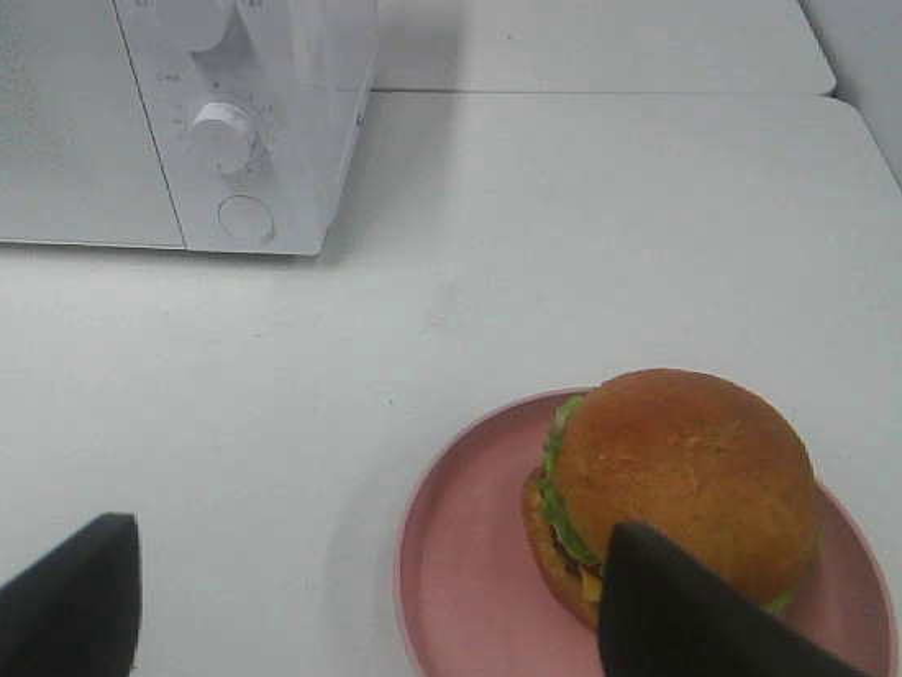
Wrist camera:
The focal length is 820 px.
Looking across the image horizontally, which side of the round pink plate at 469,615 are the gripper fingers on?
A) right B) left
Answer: B) left
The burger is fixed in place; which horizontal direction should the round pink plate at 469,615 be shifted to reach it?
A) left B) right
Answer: B) right
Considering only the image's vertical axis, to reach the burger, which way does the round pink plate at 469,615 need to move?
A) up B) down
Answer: A) up
